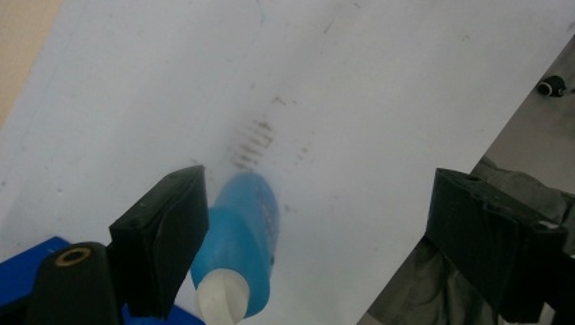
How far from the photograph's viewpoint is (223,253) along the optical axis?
0.640 ft

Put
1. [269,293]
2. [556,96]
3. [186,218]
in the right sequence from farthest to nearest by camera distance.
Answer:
[556,96] → [269,293] → [186,218]

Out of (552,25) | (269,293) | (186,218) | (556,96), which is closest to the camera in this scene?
(186,218)

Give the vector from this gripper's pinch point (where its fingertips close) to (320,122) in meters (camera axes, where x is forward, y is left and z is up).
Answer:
(0.232, -0.029, 0.055)

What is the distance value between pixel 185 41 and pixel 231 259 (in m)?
0.26

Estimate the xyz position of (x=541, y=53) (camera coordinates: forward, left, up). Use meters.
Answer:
(0.332, -0.289, 0.125)

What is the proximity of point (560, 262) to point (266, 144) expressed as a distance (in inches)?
11.93

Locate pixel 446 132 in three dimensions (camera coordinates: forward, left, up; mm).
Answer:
(347, -188, 37)

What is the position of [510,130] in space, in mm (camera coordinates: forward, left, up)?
(1010, -771, 112)

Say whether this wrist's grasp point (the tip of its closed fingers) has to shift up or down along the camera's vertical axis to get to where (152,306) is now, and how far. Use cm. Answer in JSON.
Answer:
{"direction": "down", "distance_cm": 2.7}

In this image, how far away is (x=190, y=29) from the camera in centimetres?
33.1

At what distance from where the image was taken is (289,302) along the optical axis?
38.2cm

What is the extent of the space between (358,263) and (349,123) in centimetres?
17.6

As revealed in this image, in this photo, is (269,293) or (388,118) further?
(388,118)

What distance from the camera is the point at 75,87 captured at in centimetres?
34.2

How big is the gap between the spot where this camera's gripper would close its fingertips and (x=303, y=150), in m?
0.24

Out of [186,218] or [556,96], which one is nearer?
[186,218]

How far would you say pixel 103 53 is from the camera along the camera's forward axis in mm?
336

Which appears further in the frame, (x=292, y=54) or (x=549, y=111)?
(x=549, y=111)

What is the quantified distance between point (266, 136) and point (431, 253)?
36.2 centimetres

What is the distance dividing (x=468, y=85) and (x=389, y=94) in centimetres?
9.1

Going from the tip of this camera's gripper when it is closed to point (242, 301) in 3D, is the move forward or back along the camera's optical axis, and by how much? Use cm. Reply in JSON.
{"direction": "forward", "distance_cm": 6.4}

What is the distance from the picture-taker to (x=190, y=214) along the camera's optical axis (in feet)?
0.29

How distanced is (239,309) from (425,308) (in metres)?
0.42

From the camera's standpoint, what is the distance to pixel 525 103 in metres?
0.99

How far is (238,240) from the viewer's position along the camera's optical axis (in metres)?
0.20

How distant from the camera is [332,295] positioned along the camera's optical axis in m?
0.38
